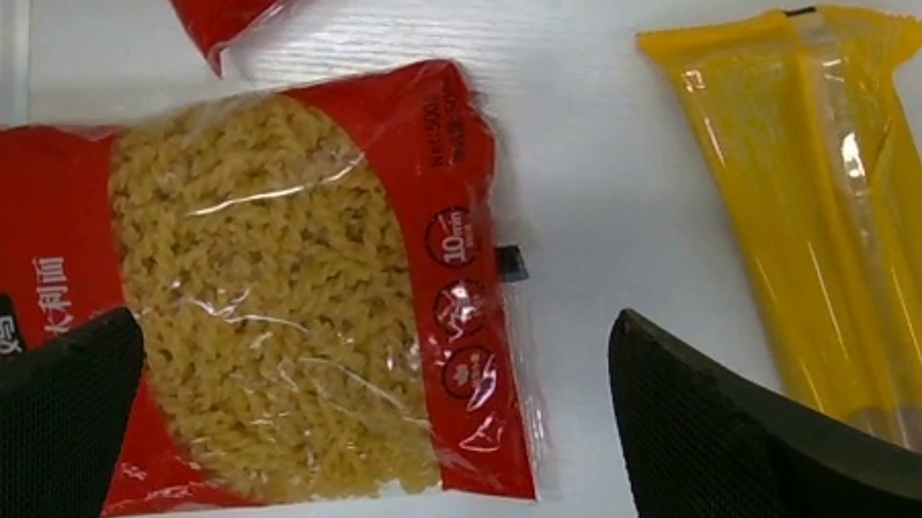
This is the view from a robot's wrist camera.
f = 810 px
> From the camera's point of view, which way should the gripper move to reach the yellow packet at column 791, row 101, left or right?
right
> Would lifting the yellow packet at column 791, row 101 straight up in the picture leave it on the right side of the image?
yes
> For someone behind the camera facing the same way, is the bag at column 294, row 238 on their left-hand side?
yes
